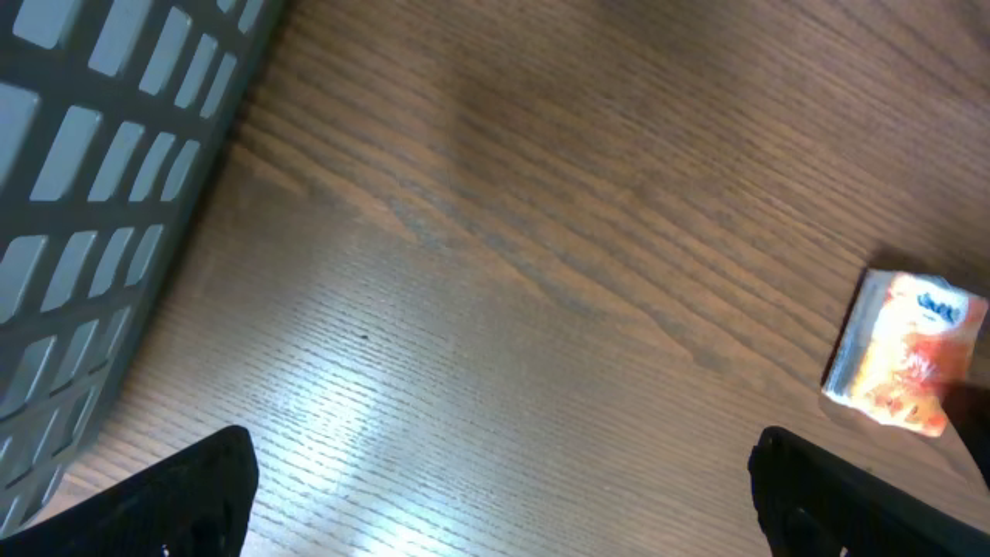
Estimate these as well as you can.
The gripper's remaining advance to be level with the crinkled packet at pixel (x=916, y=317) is 5.9 inches.
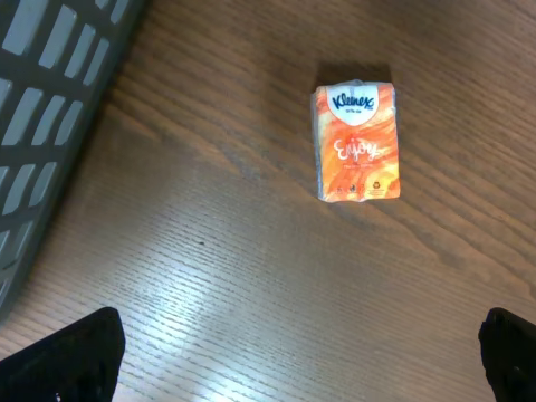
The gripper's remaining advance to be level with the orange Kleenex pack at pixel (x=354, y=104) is 6.4 inches.
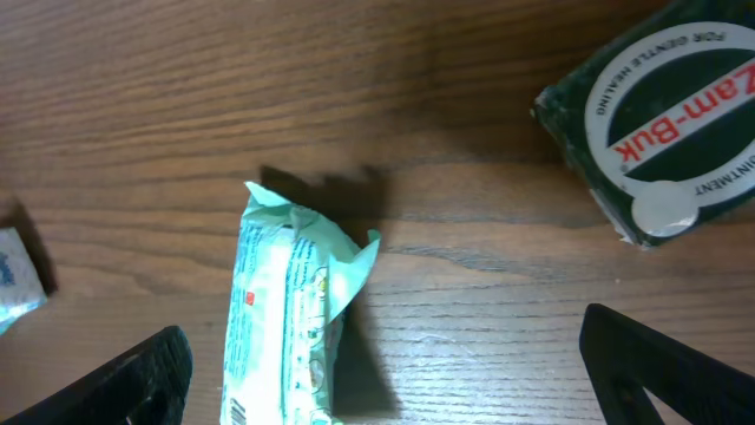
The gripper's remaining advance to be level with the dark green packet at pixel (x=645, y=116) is 2.0 inches.
